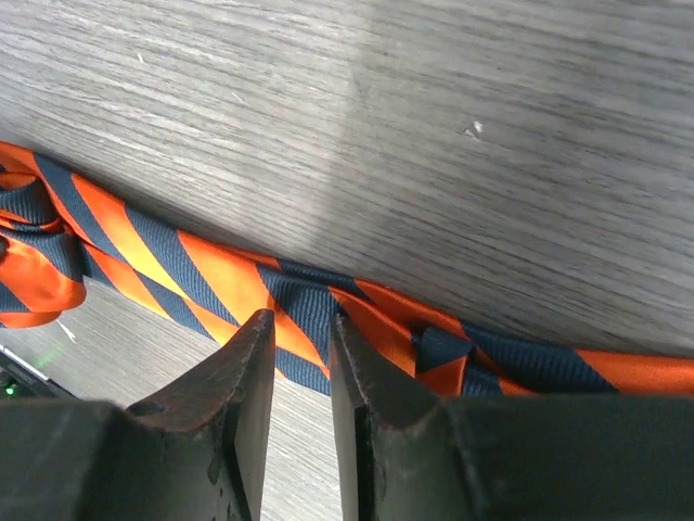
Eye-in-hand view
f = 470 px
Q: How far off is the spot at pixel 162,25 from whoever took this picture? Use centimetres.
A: 12.0 centimetres, roughly.
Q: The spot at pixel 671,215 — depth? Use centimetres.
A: Roughly 9.2 centimetres.
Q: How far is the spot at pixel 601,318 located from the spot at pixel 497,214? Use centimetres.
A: They're about 3.4 centimetres apart.
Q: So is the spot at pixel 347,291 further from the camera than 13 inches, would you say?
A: No
